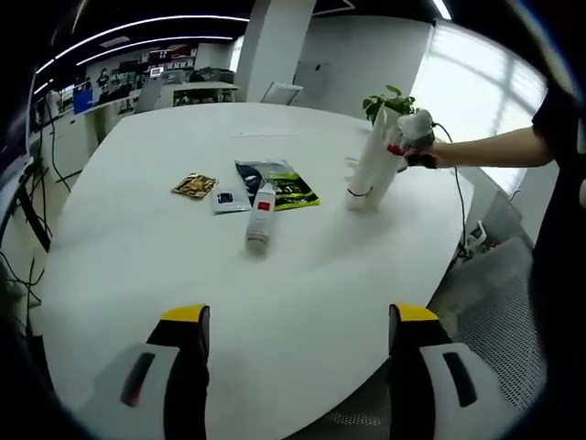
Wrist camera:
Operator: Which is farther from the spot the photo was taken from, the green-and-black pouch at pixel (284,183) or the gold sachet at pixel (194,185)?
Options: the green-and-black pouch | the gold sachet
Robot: the green-and-black pouch
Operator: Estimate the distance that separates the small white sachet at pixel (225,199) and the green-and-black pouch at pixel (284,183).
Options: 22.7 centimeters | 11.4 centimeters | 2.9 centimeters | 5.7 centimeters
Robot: 11.4 centimeters
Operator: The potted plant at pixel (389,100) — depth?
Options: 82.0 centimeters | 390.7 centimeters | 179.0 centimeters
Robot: 82.0 centimeters
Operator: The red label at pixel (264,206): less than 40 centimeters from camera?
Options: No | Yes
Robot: Yes
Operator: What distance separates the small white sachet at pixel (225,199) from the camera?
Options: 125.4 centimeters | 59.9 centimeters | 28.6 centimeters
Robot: 28.6 centimeters
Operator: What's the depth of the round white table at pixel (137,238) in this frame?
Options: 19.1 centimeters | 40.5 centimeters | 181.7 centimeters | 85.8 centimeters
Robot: 19.1 centimeters
